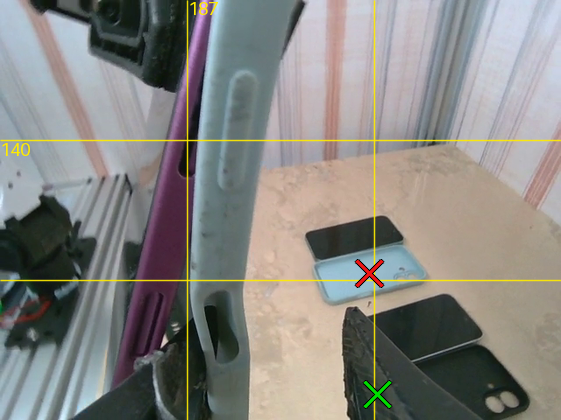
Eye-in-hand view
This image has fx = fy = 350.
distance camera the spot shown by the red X approximately 49.6 cm
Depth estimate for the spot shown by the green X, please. approximately 6.6 cm
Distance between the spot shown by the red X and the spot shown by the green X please approximately 44.8 cm
